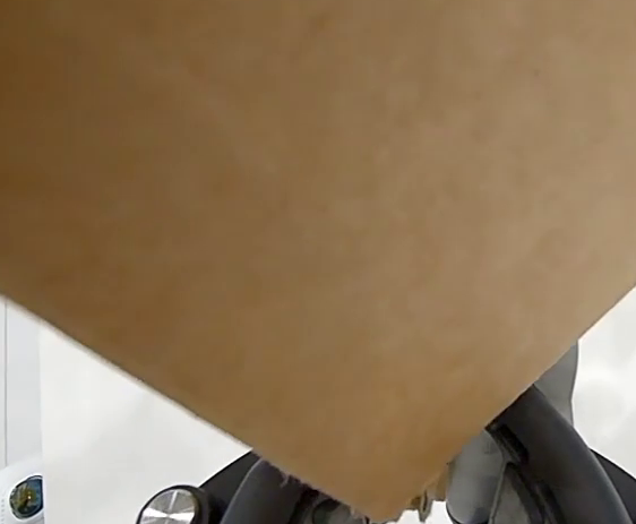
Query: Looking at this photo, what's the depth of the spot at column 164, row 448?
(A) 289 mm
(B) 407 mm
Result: A
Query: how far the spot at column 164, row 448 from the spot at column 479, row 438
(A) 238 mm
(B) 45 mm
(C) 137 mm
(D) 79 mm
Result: A
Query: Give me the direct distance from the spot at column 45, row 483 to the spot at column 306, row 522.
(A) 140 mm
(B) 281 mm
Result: B
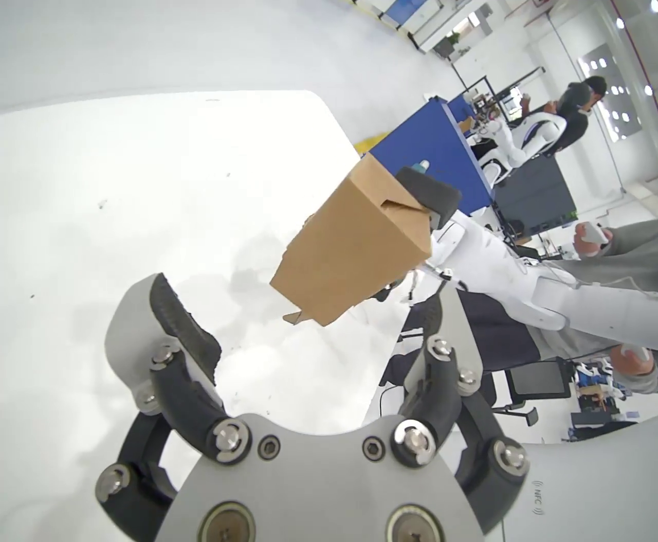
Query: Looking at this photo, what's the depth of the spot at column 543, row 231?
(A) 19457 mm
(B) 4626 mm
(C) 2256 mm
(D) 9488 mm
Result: B
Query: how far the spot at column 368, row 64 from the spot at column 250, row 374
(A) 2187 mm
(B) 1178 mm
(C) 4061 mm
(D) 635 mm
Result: C
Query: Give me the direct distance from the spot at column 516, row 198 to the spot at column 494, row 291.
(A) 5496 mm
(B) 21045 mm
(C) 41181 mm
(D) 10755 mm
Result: A
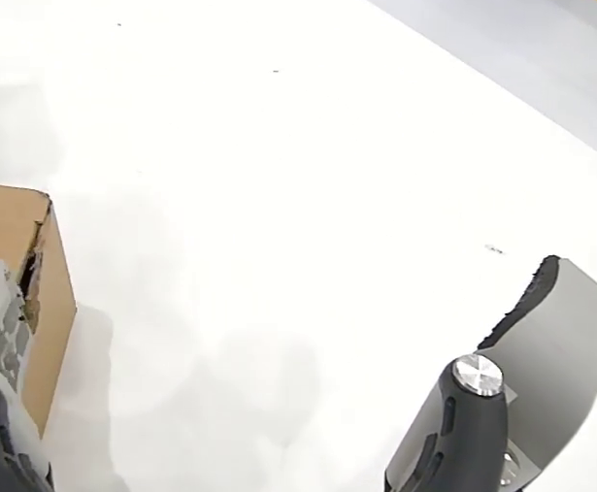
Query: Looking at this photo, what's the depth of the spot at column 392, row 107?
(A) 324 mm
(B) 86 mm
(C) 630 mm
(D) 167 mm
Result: A
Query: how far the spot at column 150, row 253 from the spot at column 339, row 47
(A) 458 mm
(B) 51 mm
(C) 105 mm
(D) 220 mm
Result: D
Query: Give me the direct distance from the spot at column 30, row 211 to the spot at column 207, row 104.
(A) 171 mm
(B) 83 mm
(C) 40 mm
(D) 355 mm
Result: A
